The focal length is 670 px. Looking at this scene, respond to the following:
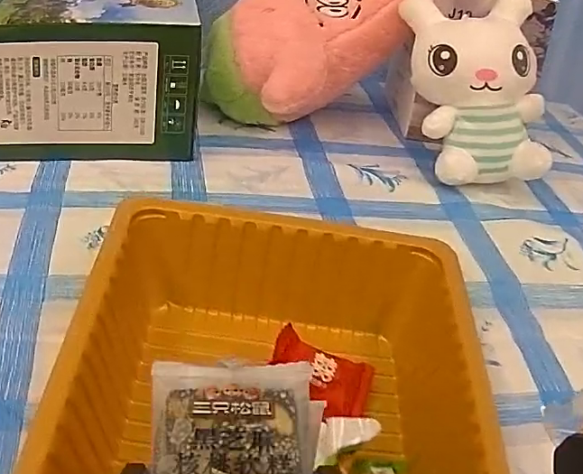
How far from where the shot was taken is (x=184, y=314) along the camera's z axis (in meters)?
0.43

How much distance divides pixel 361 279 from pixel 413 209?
0.17 metres

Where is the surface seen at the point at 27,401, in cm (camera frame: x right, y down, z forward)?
(-14.9, 9.1, 35.2)

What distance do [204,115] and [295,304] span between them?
313mm

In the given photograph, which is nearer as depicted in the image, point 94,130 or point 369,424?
point 369,424

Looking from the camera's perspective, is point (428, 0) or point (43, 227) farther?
point (428, 0)

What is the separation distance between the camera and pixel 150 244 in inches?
16.34

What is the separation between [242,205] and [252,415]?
0.40m

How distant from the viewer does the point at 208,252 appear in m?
0.42

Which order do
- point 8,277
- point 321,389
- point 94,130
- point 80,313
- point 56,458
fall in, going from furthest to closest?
1. point 94,130
2. point 8,277
3. point 321,389
4. point 80,313
5. point 56,458

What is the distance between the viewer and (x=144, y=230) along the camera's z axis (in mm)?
412

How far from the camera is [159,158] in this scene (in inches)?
23.22

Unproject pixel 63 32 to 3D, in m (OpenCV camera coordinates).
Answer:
(-0.182, -0.171, 0.512)

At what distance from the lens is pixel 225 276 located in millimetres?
429

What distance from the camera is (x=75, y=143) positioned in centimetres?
56.6

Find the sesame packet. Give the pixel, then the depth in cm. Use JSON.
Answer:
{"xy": [230, 469], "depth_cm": 14.3}

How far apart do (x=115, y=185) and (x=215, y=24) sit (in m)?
0.23

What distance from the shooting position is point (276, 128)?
2.227 feet
